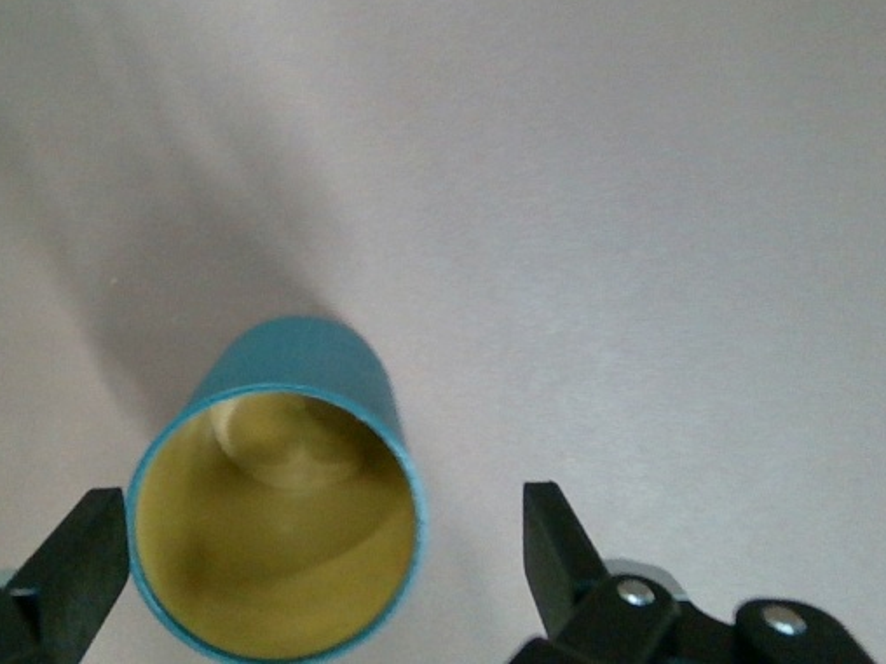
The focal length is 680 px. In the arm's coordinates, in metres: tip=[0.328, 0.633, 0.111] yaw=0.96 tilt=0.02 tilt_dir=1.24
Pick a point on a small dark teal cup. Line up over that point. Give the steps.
Small dark teal cup: pixel (276, 525)
Going straight down, the gripper lands at: (338, 365)
Error right in the image ~ -0.024 m
Error up in the image ~ -0.052 m
Image right, in the arm's axes = (cos(yaw), sin(yaw)) = (cos(0.96), sin(0.96)) = (0.574, 0.819)
Image up, in the arm's axes = (-sin(yaw), cos(yaw)) = (-0.819, 0.574)
Move = error right * image right + error up * image up = -0.024 * (0.574, 0.819) + (-0.052) * (-0.819, 0.574) = (0.029, -0.050) m
Goal = tip + move = (0.328, 0.633) + (0.029, -0.050) = (0.357, 0.583) m
Length of the move = sqrt(0.029**2 + (-0.050)**2) = 0.058 m
Lined up before the move (within 0.02 m)? 0.058 >= 0.02, so no
